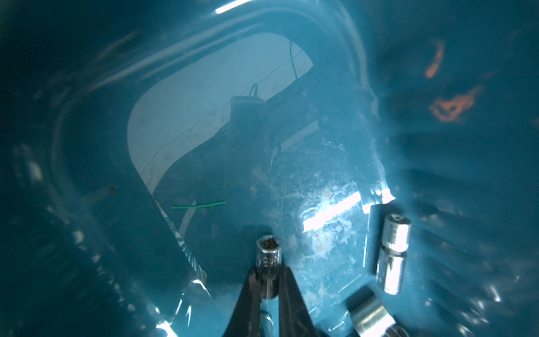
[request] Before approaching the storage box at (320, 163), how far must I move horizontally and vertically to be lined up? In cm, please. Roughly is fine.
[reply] right by 2 centimetres, then up by 5 centimetres
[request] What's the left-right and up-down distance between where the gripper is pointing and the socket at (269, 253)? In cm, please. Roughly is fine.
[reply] left by 0 centimetres, then up by 2 centimetres
